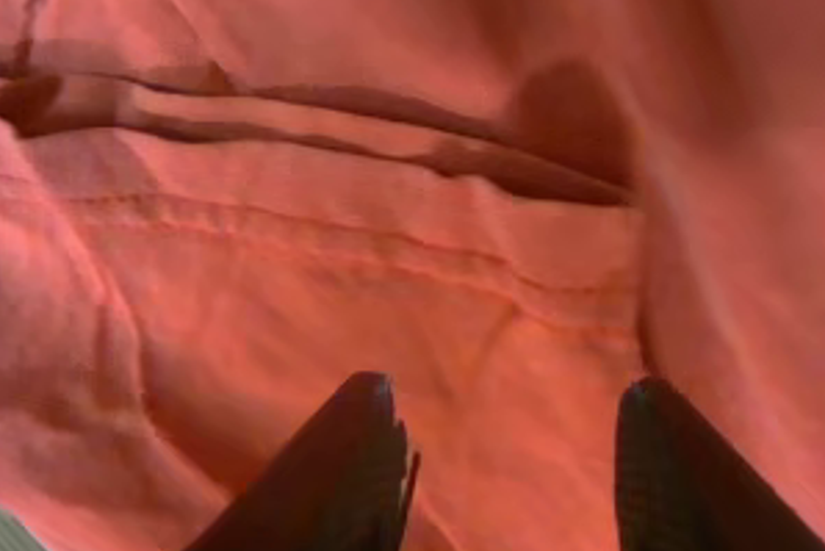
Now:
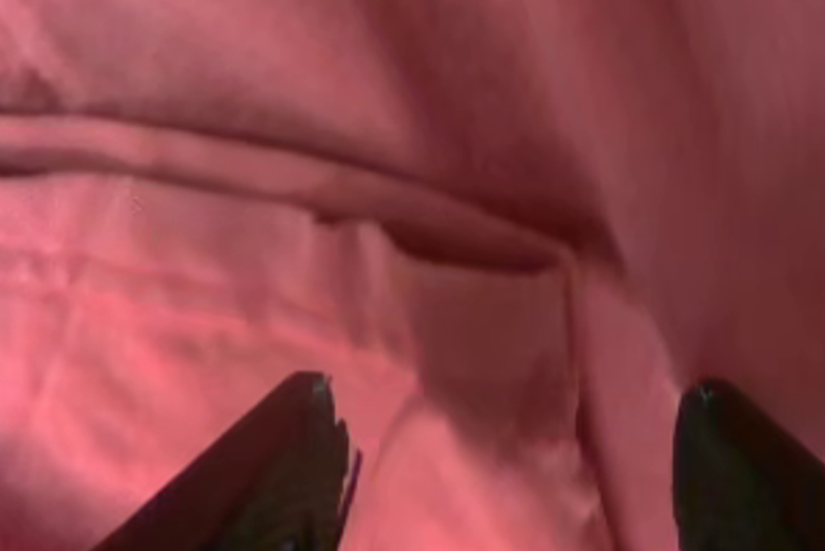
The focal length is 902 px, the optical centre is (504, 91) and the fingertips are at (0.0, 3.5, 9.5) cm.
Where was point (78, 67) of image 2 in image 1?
[249, 60]
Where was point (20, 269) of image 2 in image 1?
[199, 218]
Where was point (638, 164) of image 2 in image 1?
[683, 129]
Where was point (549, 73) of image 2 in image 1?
[616, 63]
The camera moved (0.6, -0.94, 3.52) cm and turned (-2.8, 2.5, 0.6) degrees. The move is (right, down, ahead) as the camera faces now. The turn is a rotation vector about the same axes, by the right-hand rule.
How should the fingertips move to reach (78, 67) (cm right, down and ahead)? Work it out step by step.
Match in image 1: (249, 60)
Lens distortion: small
Without the rotation = (249, 60) rotated by (2.8, -2.5, -0.6) degrees = (205, 18)
Shift in x = 205 - 78 = 127 px
Pixels from centre = 205 - 504 = -299 px
Depth = (focal length * move right - pixels from centre * move ahead) / shift = (902 * 0.6 - (-299) * 3.52) / 127 = (541.2 - (-1052.48)) / 127 = 1593.68 / 127 = 12.5 cm
Right of the camera = (x - centre x) * depth / focal length = (78 - 504) * 12.5 / 902 = -5.9 cm
Down from the camera = (y - centre y) * depth / focal length = (67 - 91) * 12.5 / 902 = -0.3 cm
Offset = (right, down, depth) - fingertips = (-5.9, -0.3, 12.5) - (0.0, 3.5, 9.5) = (-5.9, -3.8, 3.0) cm
Would the fingertips close on that exact spot? no
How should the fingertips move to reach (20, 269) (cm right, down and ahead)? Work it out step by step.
Match in image 1: (199, 218)
Lens distortion: small
Without the rotation = (199, 218) rotated by (2.8, -2.5, -0.6) degrees = (158, 178)
Shift in x = 158 - 20 = 138 px
Pixels from centre = 158 - 504 = -346 px
Depth = (focal length * move right - pixels from centre * move ahead) / shift = (902 * 0.6 - (-346) * 3.52) / 138 = (541.2 - (-1217.92)) / 138 = 1759.12 / 138 = 12.7 cm
Right of the camera = (x - centre x) * depth / focal length = (20 - 504) * 12.7 / 902 = -6.8 cm
Down from the camera = (y - centre y) * depth / focal length = (269 - 91) * 12.7 / 902 = 2.5 cm
Offset = (right, down, depth) - fingertips = (-6.8, 2.5, 12.7) - (0.0, 3.5, 9.5) = (-6.8, -1.0, 3.2) cm
Would the fingertips close on that exact spot? no
